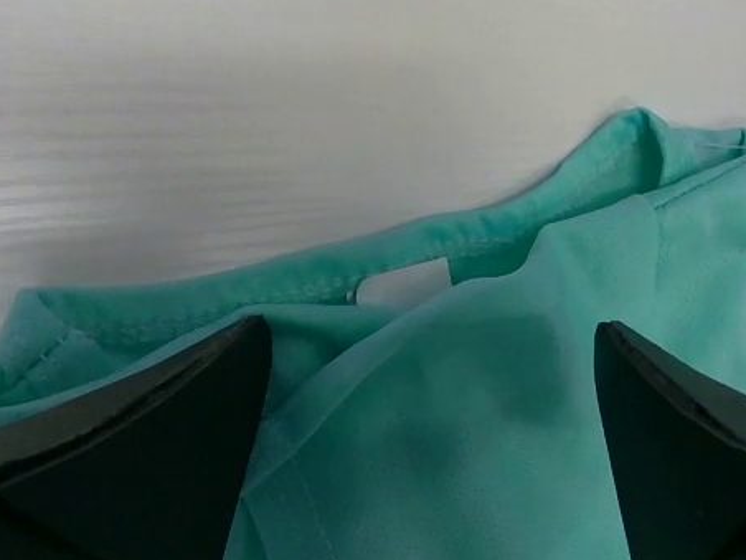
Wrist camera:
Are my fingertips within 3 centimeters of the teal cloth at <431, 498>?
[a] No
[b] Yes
[a] No
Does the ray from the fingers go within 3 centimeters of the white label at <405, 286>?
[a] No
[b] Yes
[b] Yes
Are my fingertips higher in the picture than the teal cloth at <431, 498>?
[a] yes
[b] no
[a] yes
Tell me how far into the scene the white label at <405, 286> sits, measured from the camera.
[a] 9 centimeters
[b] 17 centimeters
[b] 17 centimeters
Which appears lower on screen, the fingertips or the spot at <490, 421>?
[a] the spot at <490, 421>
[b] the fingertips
[a] the spot at <490, 421>
